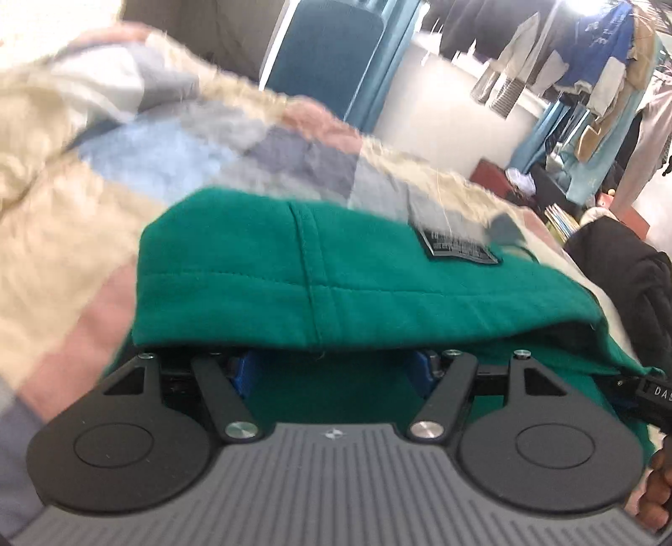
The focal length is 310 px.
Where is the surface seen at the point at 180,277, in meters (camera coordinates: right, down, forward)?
(-0.053, 0.003, 0.099)

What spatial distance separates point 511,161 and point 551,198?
1.915 feet

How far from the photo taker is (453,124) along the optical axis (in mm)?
2050

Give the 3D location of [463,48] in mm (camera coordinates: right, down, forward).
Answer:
(511, -876, 962)

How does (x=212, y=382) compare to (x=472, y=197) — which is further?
(x=472, y=197)

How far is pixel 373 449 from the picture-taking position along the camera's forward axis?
55 millimetres

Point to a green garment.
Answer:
(336,285)

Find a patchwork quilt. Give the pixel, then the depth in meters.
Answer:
[126, 147], 0.373 meters

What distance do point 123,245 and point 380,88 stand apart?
2.05m

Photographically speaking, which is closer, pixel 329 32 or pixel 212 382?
pixel 212 382

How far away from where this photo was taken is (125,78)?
0.35 metres

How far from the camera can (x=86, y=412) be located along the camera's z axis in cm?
5.4

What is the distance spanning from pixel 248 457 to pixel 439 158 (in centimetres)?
247.6

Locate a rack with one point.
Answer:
[588, 63]

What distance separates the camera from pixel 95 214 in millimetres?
278

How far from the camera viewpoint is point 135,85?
375 millimetres

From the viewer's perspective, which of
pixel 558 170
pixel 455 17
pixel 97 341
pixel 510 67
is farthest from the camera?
pixel 558 170

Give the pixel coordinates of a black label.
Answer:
[457, 248]

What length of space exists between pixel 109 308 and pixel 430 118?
2323 millimetres

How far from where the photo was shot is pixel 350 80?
1.11m

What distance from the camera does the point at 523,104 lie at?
179.6 centimetres
